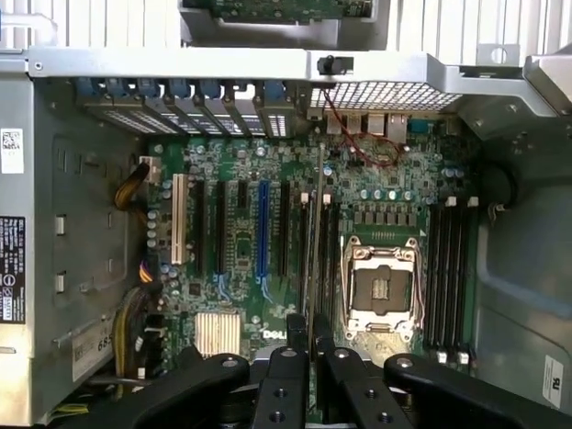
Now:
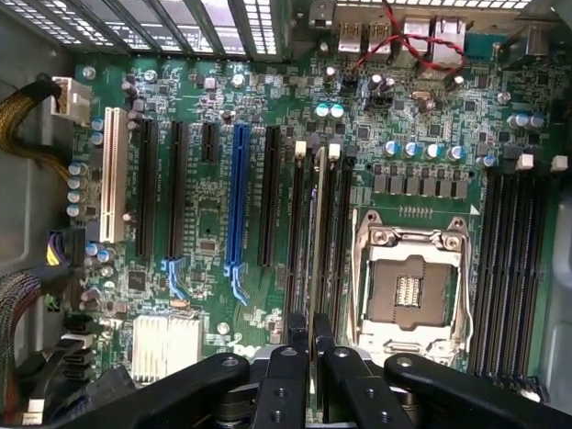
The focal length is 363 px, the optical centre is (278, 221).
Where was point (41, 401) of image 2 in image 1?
[143, 369]
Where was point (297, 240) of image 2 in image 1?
[304, 257]
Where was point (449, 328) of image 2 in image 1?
[409, 313]
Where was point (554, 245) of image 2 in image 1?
[476, 254]
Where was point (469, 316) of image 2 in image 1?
[422, 304]
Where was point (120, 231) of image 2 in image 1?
[184, 256]
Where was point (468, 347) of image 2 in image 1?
[422, 325]
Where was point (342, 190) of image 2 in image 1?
[333, 222]
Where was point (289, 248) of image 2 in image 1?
[299, 263]
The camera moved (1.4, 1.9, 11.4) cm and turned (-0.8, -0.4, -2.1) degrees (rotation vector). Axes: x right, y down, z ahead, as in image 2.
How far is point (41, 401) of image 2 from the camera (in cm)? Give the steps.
In image 1: (143, 369)
Lens distortion: small
Corrected for the turn = (143, 369) rotated by (0.8, 0.4, 2.1) degrees = (141, 358)
Disparity in x = 141 - 41 = 100 px
Pixels from centre = 141 - 278 = -137 px
Depth = (focal length * move right - pixels from centre * move ahead) / disparity = (363 * 1.4 - (-137) * 11.4) / 100 = (508.2 - (-1561.8)) / 100 = 2070 / 100 = 20.7 cm
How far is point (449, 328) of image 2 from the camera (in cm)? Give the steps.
In image 1: (409, 313)
Lens distortion: small
Corrected for the turn = (409, 313) rotated by (0.8, 0.4, 2.1) degrees = (408, 313)
Disparity in x = 408 - 449 = -41 px
Pixels from centre = 408 - 278 = 130 px
Depth = (focal length * move right - pixels from centre * move ahead) / disparity = (363 * 1.4 - 130 * 11.4) / (-41) = (508.2 - 1482) / (-41) = -973.8 / (-41) = 23.8 cm
